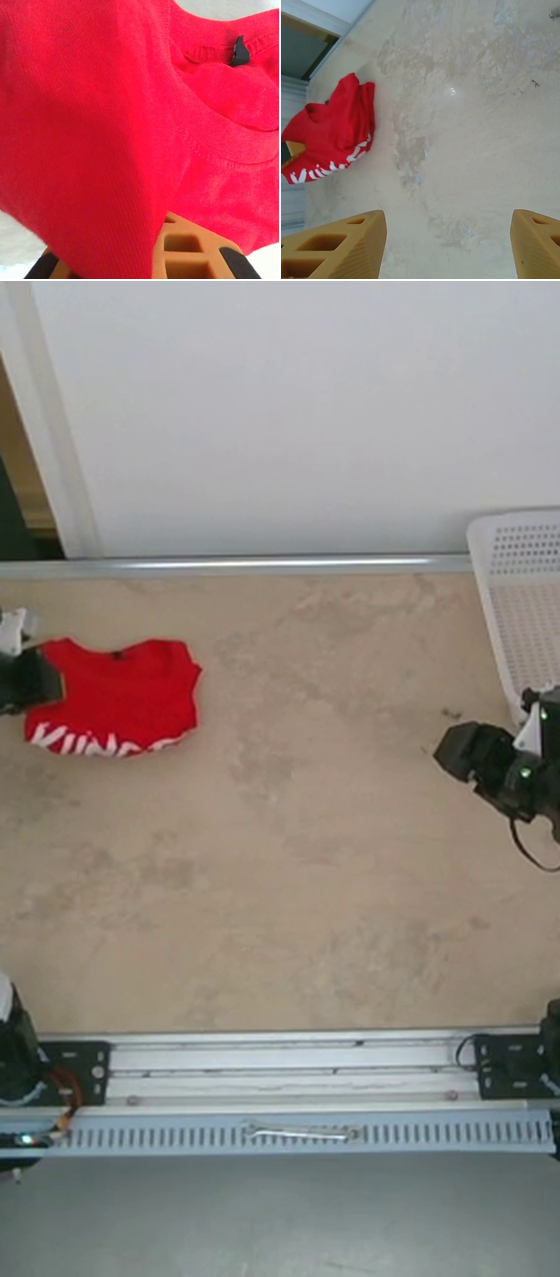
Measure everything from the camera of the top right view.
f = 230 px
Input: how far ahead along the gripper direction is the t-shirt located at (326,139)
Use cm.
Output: Close to 33.0 cm.
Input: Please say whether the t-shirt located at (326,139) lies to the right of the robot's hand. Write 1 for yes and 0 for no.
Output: 0
